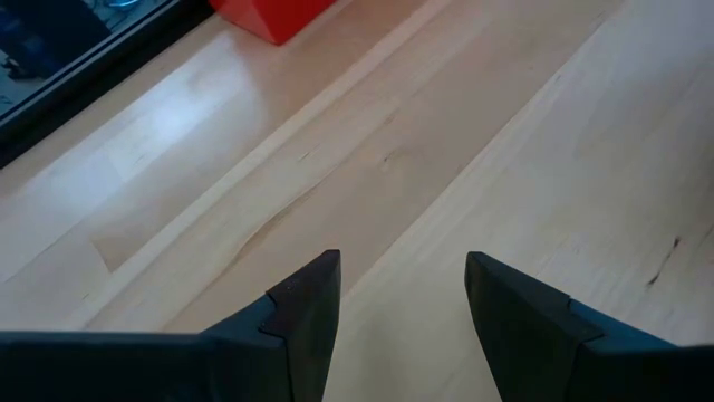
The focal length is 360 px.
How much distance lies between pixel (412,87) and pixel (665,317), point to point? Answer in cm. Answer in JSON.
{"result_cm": 14.3}
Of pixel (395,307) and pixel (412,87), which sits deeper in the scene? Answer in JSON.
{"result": "pixel (412,87)"}
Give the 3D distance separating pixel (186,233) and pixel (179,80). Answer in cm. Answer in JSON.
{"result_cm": 12.8}
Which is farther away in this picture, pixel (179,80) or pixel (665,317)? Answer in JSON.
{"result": "pixel (179,80)"}
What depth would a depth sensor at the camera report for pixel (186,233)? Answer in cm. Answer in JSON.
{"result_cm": 17.7}
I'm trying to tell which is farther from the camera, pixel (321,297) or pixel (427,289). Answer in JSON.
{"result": "pixel (427,289)"}
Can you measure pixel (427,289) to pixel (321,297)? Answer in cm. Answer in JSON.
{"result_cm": 6.5}
